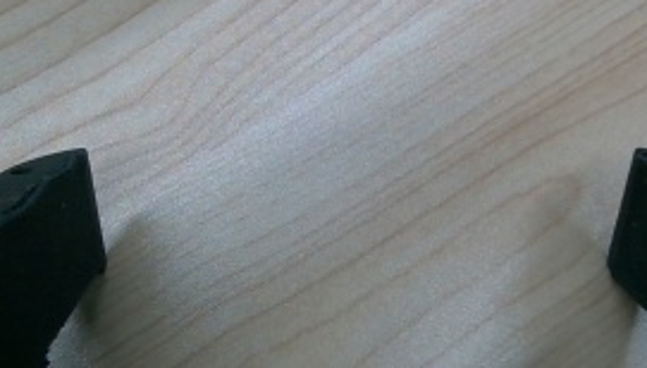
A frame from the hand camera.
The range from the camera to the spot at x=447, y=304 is 95mm.
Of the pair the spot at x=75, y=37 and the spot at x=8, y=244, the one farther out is the spot at x=75, y=37.
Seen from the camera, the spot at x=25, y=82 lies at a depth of 110mm.
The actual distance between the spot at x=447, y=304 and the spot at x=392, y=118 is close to 39mm.
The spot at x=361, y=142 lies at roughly 106mm from the camera.
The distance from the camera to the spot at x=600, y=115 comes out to 110mm.
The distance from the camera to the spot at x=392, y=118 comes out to 109mm.
